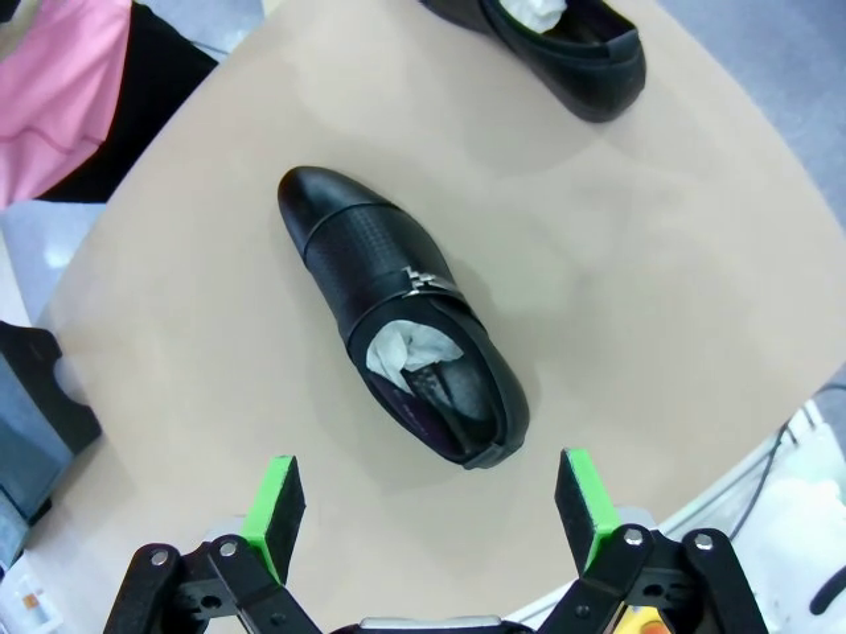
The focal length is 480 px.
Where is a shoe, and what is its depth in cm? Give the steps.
Position in the image: (421, 350)
Opposite edges: (345, 346), (454, 281)
Size in pixels = sqrt((454 - 345)^2 + (346 - 281)^2) = 127 px
Actual size: about 8.1 cm
Depth = focal length * actual size / size in pixels = 480 * 8.1 / 127 = 30.6 cm
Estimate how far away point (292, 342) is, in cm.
40.7
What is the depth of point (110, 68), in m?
0.442
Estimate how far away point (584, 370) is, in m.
0.351
